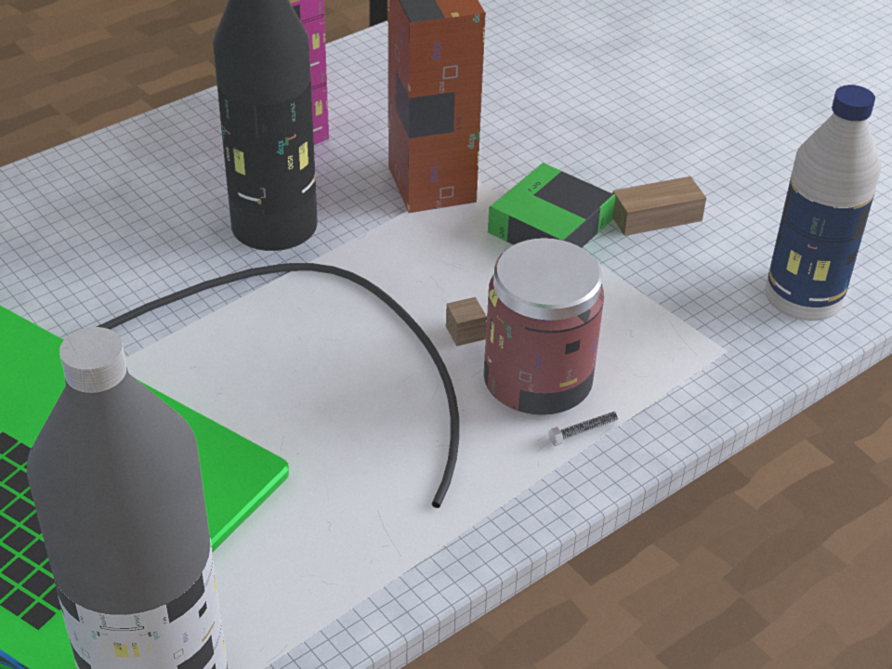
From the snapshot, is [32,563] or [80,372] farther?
[32,563]

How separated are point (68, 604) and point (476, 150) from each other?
2.003 ft

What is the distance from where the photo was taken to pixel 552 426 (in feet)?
3.609

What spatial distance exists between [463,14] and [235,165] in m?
0.225

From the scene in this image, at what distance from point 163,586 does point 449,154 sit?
1.922ft

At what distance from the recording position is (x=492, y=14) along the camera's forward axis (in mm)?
1545

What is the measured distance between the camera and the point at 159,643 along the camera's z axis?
31.49 inches

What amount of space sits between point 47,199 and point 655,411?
57.7 centimetres

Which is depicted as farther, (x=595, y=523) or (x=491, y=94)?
(x=491, y=94)

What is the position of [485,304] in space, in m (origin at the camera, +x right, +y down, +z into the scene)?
(0.033, -0.025, 1.201)

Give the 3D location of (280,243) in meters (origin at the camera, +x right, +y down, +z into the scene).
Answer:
(-0.143, -0.078, 1.242)

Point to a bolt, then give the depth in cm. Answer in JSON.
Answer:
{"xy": [581, 427], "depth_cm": 108.7}

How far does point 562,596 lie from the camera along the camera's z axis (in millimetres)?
2012

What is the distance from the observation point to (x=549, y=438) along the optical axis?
3.568 ft

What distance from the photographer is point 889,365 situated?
237.0 cm

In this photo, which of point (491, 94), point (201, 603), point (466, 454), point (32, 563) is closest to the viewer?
point (201, 603)

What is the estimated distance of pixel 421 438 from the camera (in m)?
1.088

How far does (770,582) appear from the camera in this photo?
2.038 m
